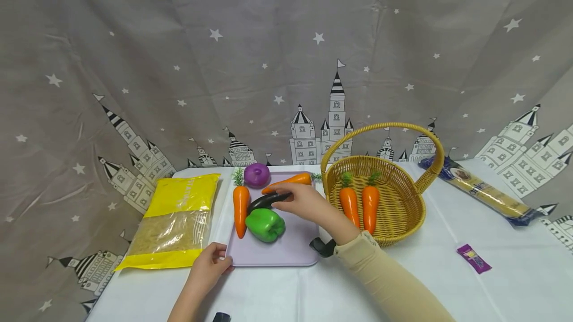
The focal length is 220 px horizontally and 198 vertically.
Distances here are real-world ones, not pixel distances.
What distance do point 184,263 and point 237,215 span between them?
6.11 inches

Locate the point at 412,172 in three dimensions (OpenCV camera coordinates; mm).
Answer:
(363, 41, 671)

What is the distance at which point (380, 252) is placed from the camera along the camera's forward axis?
342mm

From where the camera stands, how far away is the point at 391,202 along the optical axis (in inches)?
22.88

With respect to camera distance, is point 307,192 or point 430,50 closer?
point 307,192

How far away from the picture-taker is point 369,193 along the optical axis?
568mm

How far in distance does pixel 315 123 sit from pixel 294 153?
0.429ft

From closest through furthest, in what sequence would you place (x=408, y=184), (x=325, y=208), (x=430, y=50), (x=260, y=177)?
(x=325, y=208)
(x=430, y=50)
(x=408, y=184)
(x=260, y=177)

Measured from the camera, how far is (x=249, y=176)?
0.624 metres

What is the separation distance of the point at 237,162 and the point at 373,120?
447mm

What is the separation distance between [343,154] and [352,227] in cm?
36.8

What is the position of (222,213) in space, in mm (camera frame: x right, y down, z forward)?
(-199, 157, 584)

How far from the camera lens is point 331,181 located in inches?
23.93

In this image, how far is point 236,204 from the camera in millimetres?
560

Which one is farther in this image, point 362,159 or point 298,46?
point 362,159

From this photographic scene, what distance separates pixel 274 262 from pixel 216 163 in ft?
1.335

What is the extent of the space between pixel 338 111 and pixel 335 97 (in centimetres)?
4.4

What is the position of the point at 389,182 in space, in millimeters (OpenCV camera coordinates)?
(271, 70, 624)

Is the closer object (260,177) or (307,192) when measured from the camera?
(307,192)

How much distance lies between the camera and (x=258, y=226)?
0.486 m

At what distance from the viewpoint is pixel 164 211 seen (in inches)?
22.10

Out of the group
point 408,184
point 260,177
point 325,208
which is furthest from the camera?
point 260,177

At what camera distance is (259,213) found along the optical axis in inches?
19.89
